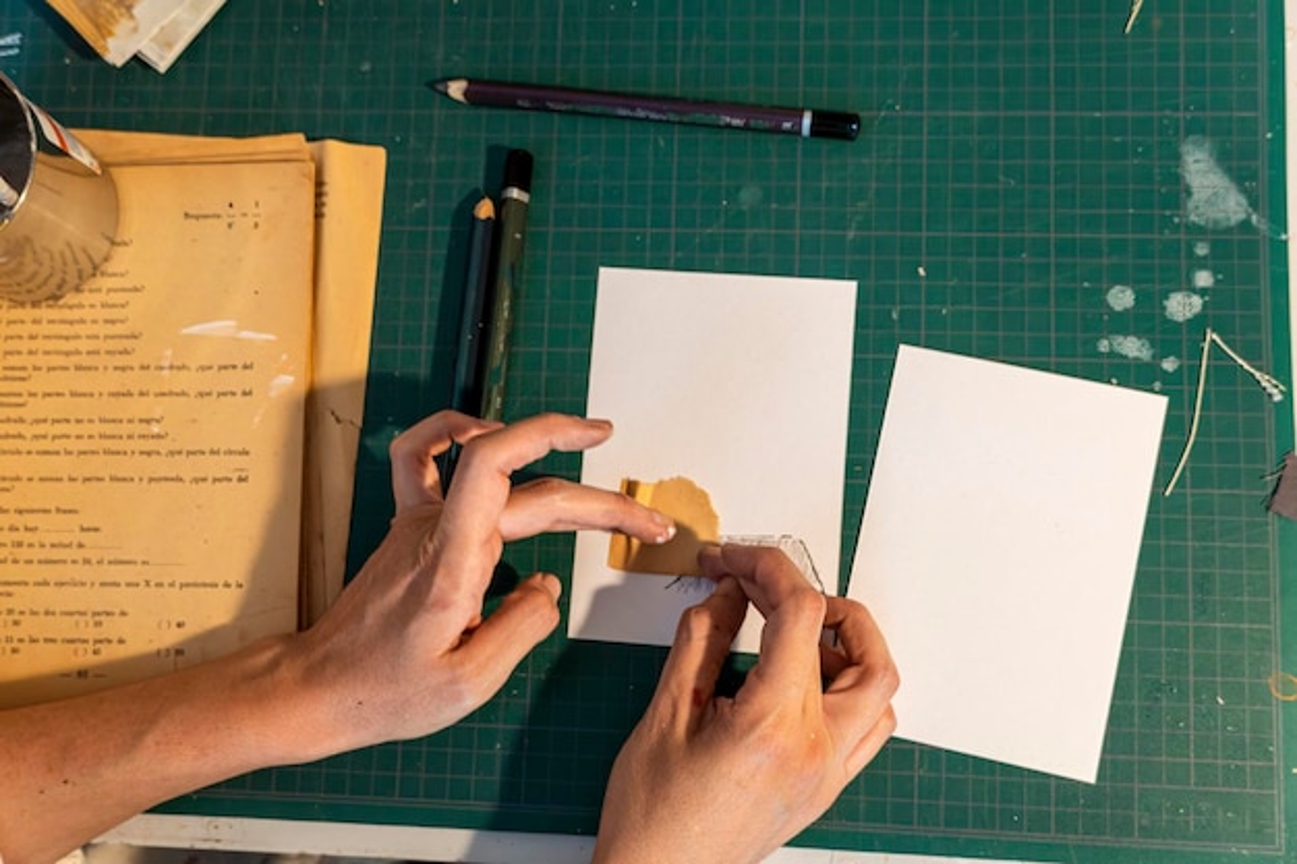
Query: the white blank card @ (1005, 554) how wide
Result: 4.2 inches.
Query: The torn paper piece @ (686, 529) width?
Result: 1.7 inches.
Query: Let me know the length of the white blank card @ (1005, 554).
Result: 5.9 inches.
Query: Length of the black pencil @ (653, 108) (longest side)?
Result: 6.7 inches.
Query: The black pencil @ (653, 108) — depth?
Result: 18.9 inches.
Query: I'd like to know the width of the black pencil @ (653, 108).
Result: 0.3 inches.
